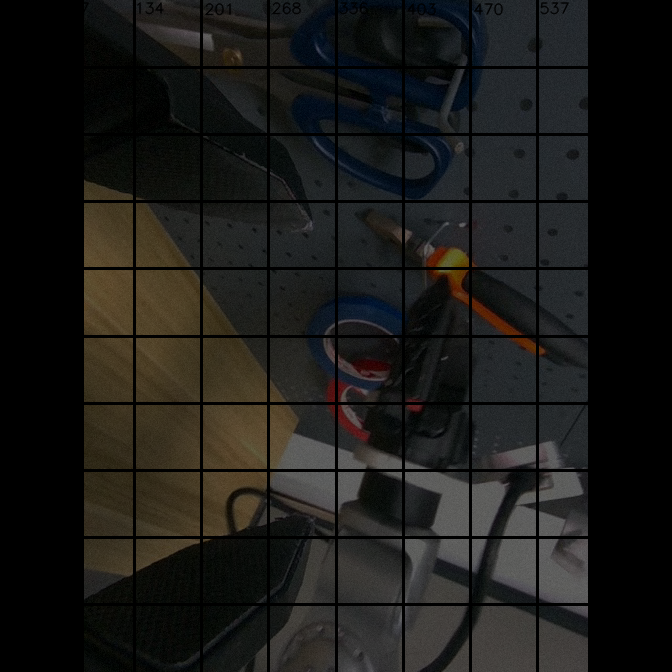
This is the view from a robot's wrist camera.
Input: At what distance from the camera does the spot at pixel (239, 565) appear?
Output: 0.082 meters
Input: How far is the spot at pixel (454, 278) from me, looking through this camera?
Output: 0.231 meters
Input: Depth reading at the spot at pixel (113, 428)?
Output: 0.376 meters
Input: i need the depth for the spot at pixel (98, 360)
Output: 0.348 meters
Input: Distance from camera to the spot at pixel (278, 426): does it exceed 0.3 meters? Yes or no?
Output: yes
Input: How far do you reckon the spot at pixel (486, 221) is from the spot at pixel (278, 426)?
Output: 0.486 meters
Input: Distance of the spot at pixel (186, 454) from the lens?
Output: 0.473 meters
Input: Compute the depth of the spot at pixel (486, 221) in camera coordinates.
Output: 0.255 meters
